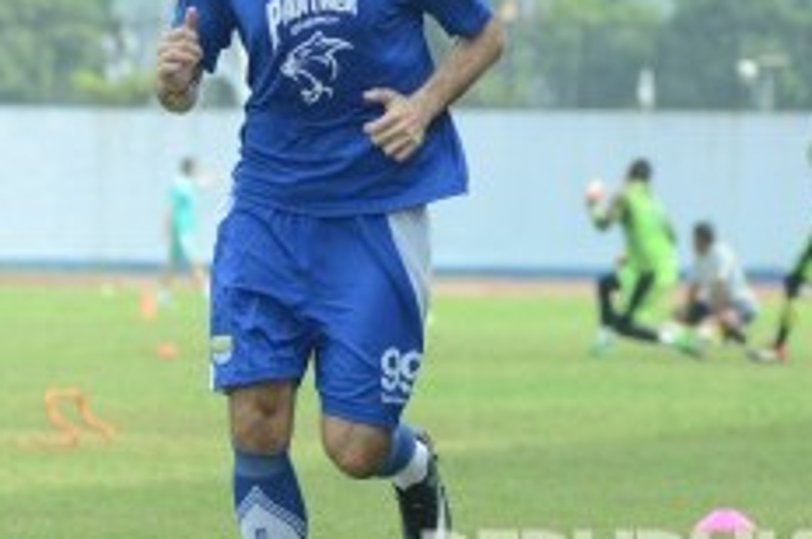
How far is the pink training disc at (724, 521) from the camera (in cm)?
1354.3
